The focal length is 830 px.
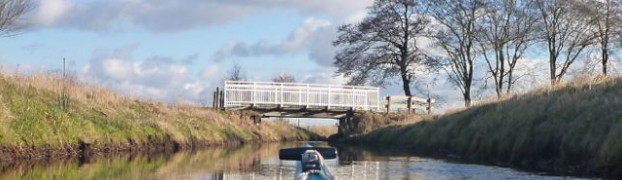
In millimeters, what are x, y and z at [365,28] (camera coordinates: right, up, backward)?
(2913, 3277, -44759)

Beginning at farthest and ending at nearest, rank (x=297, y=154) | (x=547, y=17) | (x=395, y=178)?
(x=547, y=17) → (x=395, y=178) → (x=297, y=154)

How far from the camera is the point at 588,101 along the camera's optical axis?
18.7 m

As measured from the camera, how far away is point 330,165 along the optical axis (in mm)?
17462

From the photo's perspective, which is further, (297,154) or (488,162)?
(488,162)

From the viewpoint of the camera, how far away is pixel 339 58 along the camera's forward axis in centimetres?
4579

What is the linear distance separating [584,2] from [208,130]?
2032cm

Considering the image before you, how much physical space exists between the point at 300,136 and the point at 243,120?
7.03 m

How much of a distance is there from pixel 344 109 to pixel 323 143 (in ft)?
15.3

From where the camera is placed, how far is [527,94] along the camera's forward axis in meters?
25.8

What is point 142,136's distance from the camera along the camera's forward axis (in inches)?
945

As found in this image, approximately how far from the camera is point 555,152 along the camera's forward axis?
1710 centimetres

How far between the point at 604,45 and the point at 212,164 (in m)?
30.0

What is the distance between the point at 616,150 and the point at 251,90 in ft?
91.6

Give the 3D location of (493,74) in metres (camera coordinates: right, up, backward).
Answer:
(9.44, 0.80, -43.17)

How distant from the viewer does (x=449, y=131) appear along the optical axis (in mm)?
26893

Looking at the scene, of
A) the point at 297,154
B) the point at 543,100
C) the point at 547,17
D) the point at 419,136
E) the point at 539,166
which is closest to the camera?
the point at 297,154

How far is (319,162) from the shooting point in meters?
6.00

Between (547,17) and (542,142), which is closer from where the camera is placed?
(542,142)

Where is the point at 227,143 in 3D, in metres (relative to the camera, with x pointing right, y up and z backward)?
(-3.20, -2.05, -32.00)

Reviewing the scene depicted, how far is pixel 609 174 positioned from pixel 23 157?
10.7 m

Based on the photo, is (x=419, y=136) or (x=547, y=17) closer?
(x=419, y=136)

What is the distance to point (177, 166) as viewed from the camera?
1634 cm
